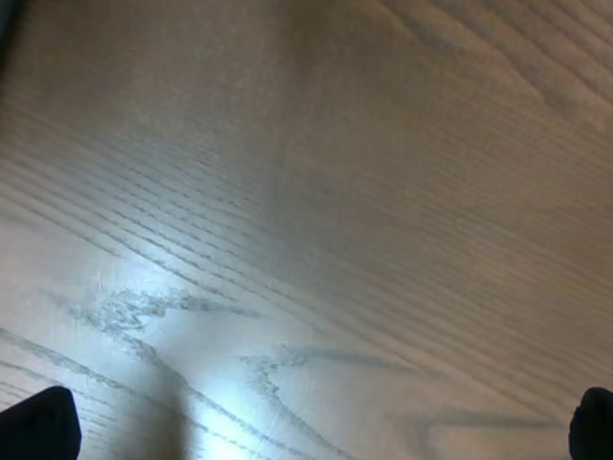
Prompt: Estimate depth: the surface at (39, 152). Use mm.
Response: about 280 millimeters

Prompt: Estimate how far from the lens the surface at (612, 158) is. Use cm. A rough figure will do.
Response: about 31 centimeters

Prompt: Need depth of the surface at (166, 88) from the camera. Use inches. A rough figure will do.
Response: about 11 inches

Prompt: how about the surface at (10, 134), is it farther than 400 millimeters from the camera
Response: no

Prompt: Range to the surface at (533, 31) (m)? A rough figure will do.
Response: about 0.29 meters

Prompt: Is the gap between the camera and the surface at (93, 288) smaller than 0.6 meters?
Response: yes

